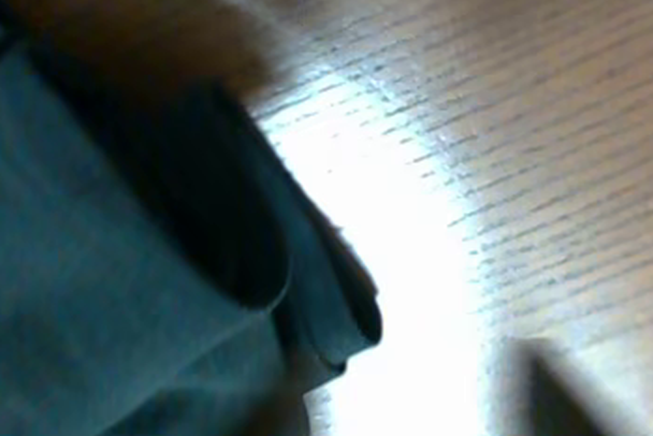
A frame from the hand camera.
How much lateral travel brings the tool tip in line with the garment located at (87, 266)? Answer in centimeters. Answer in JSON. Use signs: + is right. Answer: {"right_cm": -6.1}
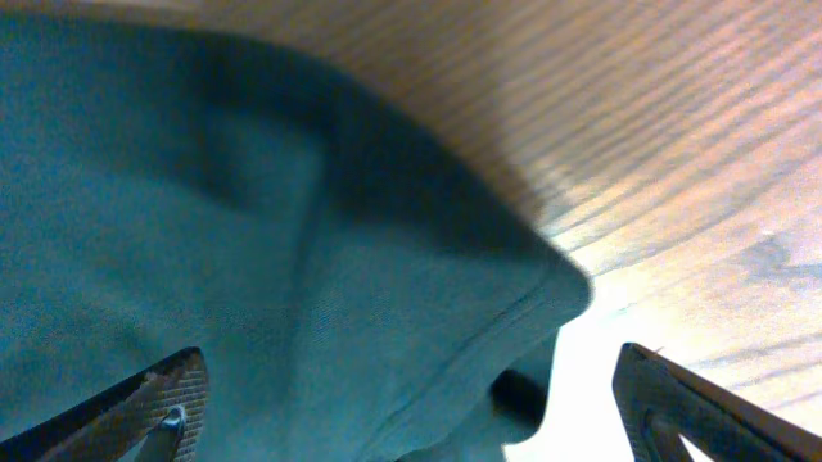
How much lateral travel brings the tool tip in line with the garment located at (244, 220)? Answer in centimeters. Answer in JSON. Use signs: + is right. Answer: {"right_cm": -5.6}
